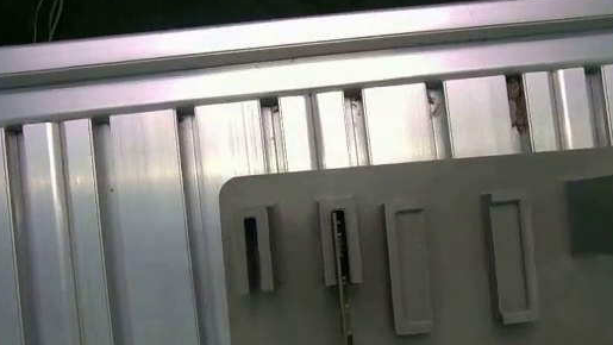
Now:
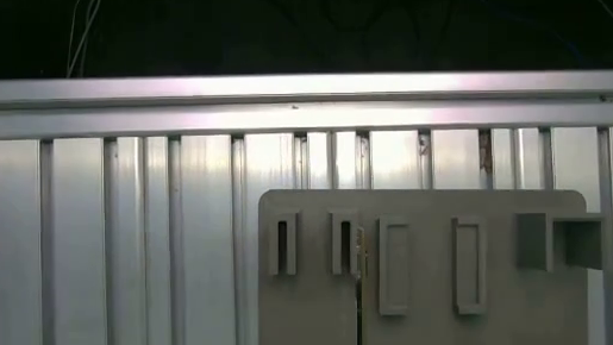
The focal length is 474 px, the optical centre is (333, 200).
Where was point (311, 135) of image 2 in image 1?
[283, 100]
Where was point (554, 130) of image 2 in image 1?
[605, 68]
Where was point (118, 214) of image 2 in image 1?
[33, 229]
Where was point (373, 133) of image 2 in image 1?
[366, 92]
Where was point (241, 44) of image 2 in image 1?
hidden
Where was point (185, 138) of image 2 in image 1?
[115, 119]
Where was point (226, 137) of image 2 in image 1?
[170, 113]
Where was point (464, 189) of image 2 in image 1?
[495, 155]
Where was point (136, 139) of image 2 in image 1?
[49, 126]
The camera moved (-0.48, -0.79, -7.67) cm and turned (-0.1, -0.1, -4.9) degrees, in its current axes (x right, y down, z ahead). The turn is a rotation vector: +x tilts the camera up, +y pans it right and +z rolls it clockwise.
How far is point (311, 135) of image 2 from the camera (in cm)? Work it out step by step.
In image 1: (283, 100)
Lens distortion: small
With the camera's turn undone = (283, 100) rotated by (0.1, 0.1, 4.9) degrees = (293, 95)
Parallax in y = 95 − 135 = -40 px
Pixels from centre = 95 − 200 = -105 px
Depth = (focal length × move down − pixels from centre × move ahead) / parallax = (474 × (-0.79) − (-105) × (-7.67)) / (-40) = (-374.46 − 805.35) / (-40) = -1179.81 / (-40) = 29.5 cm
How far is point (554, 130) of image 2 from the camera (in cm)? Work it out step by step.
In image 1: (605, 68)
Lens distortion: small
With the camera's turn undone = (605, 68) rotated by (0.1, 0.1, 4.9) degrees = (617, 91)
Parallax in x = 617 − 554 = 63 px
Pixels from centre = 617 − 333 = 284 px
Depth = (focal length × move right − pixels from centre × move ahead) / parallax = (474 × (-0.48) − 284 × (-7.67)) / 63 = (-227.52 − (-2178.28)) / 63 = 1950.76 / 63 = 31.0 cm
